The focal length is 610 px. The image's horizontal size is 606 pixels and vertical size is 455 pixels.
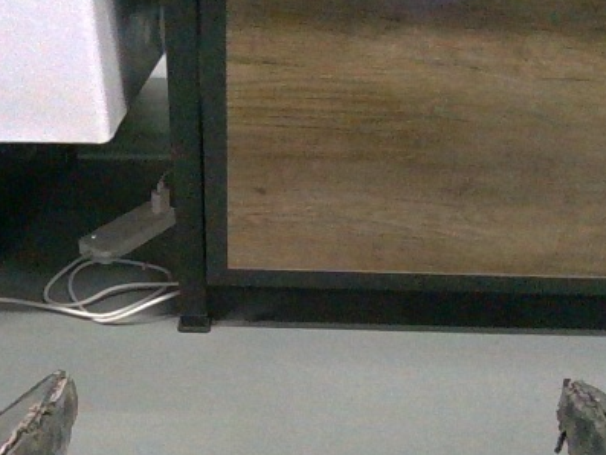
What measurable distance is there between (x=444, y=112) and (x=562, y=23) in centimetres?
15.7

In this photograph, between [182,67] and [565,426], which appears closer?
[565,426]

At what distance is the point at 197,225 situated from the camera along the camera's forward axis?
0.842 m

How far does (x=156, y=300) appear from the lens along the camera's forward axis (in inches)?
36.79

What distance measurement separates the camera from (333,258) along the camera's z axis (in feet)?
2.866

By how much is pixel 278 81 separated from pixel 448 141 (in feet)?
0.741

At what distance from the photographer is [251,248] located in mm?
863

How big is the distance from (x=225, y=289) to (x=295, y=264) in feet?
0.437

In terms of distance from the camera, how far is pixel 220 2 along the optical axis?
696 millimetres

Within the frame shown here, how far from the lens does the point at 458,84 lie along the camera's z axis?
0.751 metres

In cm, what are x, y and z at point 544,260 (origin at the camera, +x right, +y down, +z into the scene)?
(34.0, 4.8, 88.2)

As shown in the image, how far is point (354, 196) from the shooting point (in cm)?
82.2

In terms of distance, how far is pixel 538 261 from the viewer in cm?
88.4

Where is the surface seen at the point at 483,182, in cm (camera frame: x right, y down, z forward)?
(23.4, -5.8, 81.7)

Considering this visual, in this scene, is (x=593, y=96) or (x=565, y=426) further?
(x=593, y=96)

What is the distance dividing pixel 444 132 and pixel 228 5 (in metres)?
0.304

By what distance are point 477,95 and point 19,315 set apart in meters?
0.735

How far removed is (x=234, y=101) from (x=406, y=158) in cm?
23.1

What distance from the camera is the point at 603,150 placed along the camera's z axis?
0.802 m

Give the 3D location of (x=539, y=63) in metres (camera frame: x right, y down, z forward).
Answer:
(0.276, -0.191, 0.744)

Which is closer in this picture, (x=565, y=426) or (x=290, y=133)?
(x=565, y=426)
